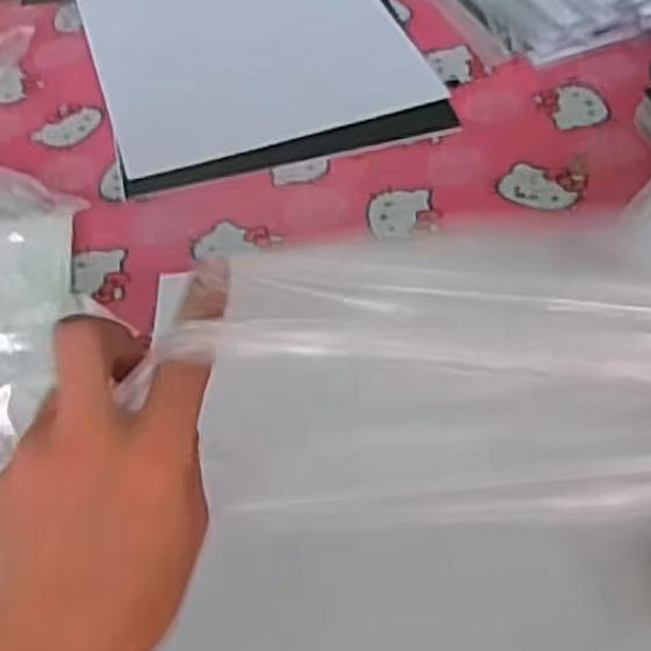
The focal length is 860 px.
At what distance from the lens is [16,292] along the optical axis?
0.825 m

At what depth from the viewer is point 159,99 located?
109.4cm

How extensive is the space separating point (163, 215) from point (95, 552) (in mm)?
675

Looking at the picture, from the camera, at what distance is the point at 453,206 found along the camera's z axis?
2.967 feet

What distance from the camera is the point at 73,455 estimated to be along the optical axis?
300 millimetres

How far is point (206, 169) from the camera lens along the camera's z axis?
3.263ft

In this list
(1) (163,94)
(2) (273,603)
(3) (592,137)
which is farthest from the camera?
(1) (163,94)

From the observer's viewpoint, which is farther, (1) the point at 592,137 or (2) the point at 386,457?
(1) the point at 592,137

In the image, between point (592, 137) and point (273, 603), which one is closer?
point (273, 603)

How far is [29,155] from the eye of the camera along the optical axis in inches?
40.53

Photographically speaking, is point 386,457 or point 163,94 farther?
point 163,94

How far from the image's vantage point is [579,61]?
1067 mm

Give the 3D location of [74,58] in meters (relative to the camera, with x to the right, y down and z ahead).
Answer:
(-0.331, -0.349, 1.158)

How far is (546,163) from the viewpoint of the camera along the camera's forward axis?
93.6cm

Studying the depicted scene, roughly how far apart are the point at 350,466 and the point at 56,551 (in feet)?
1.184

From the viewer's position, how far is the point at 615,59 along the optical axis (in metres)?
1.065

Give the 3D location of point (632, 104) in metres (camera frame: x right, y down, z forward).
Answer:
(0.344, -0.245, 0.985)

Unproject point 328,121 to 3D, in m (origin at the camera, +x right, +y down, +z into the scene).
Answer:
(0.003, -0.239, 1.034)

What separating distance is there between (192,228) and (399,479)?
1.324 ft

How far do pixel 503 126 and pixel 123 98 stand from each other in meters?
0.470

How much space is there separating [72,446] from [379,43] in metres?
0.930

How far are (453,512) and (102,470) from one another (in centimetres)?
37.5

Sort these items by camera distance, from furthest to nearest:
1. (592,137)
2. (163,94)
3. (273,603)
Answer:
(163,94) → (592,137) → (273,603)
